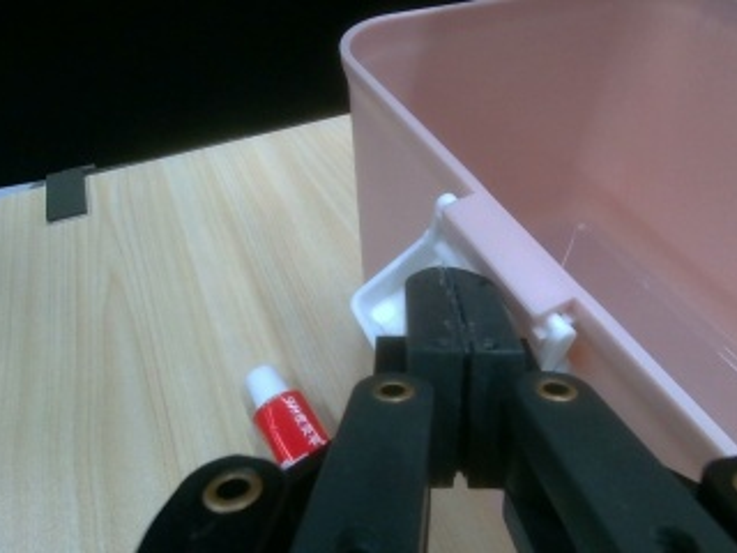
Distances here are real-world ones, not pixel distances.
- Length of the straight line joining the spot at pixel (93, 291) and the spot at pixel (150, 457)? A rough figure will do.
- 100 millimetres
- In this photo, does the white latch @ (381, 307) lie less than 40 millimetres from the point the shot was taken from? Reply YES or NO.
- NO
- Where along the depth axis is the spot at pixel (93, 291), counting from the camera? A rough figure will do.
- 257 millimetres
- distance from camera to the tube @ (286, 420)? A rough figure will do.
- 186 millimetres
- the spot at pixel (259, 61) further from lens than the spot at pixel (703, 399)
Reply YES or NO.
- YES
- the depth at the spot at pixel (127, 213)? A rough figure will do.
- 296 millimetres
